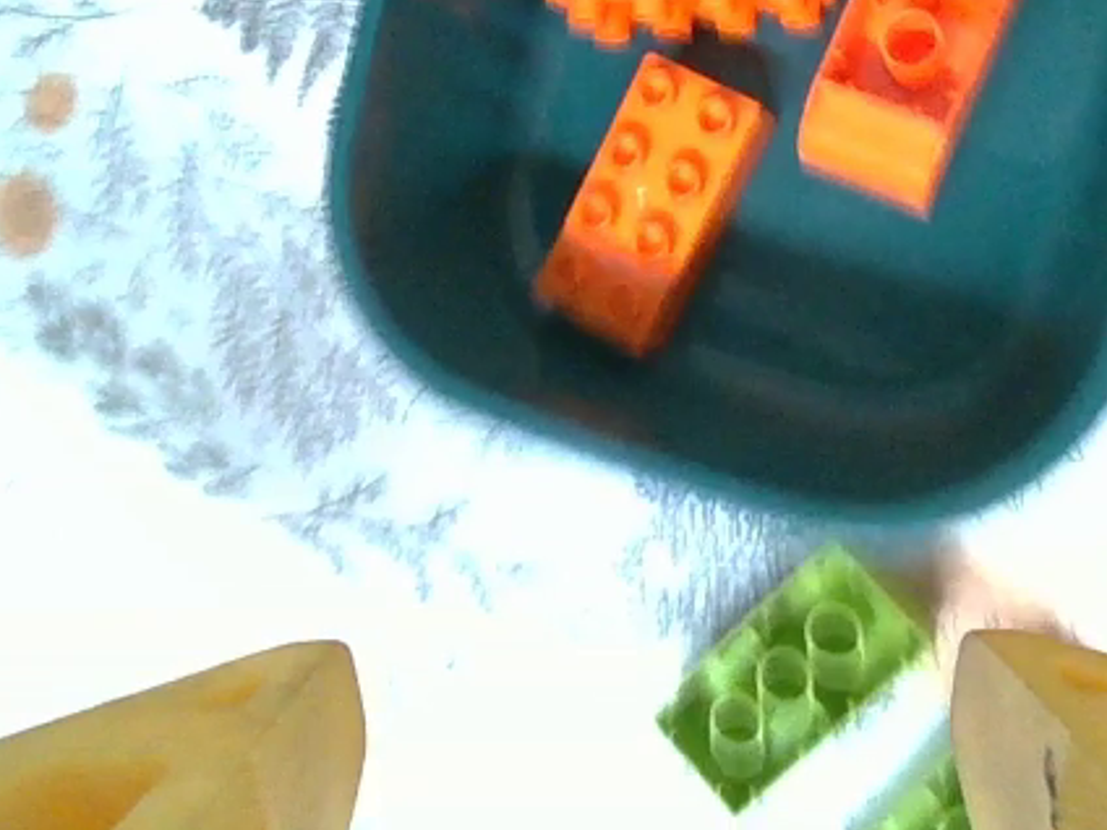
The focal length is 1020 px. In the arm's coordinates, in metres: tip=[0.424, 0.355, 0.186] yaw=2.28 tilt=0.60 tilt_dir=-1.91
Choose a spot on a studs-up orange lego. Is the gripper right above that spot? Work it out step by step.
Studs-up orange lego: at (685, 139)
Where the gripper would land: (824, 522)
Offset right in the image ≈ -0.036 m
Offset up in the image ≈ 0.081 m
Image right, in the arm's axes = (cos(yaw), sin(yaw)) = (cos(2.28), sin(2.28)) = (-0.651, 0.759)
Image up, in the arm's axes = (-sin(yaw), cos(yaw)) = (-0.759, -0.651)
Move = offset right * image right + offset up * image up = -0.036 * (-0.651, 0.759) + 0.081 * (-0.759, -0.651) = (-0.038, -0.080) m
New position = tip + move = (0.424, 0.355) + (-0.038, -0.080) = (0.386, 0.275) m
Length of the move = sqrt((-0.038)^2 + (-0.080)^2) = 0.089 m
Lined up (within 0.02 m)? 0.089 >= 0.02, so no
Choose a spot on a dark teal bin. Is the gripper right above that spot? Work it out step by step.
Dark teal bin: at (873, 361)
Where the gripper would land: (824, 522)
Offset right in the image ≈ 0.003 m
Offset up in the image ≈ 0.029 m
Image right, in the arm's axes = (cos(yaw), sin(yaw)) = (cos(2.28), sin(2.28)) = (-0.651, 0.759)
Image up, in the arm's axes = (-sin(yaw), cos(yaw)) = (-0.759, -0.651)
Move = offset right * image right + offset up * image up = 0.003 * (-0.651, 0.759) + 0.029 * (-0.759, -0.651) = (-0.024, -0.017) m
New position = tip + move = (0.424, 0.355) + (-0.024, -0.017) = (0.400, 0.338) m
Length of the move = sqrt((-0.024)^2 + (-0.017)^2) = 0.029 m
Lined up (within 0.02 m)? 0.029 >= 0.02, so no
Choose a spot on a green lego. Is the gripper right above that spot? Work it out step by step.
Green lego: at (826, 640)
Where the gripper would land: (824, 522)
Offset right in the image ≈ -0.008 m
Offset up in the image ≈ -0.034 m
Image right, in the arm's axes = (cos(yaw), sin(yaw)) = (cos(2.28), sin(2.28)) = (-0.651, 0.759)
Image up, in the arm's axes = (-sin(yaw), cos(yaw)) = (-0.759, -0.651)
Move = offset right * image right + offset up * image up = -0.008 * (-0.651, 0.759) + (-0.034) * (-0.759, -0.651) = (0.031, 0.016) m
New position = tip + move = (0.424, 0.355) + (0.031, 0.016) = (0.455, 0.371) m
Length of the move = sqrt(0.031^2 + 0.016^2) = 0.035 m
Lined up (within 0.02 m)? 0.035 >= 0.02, so no
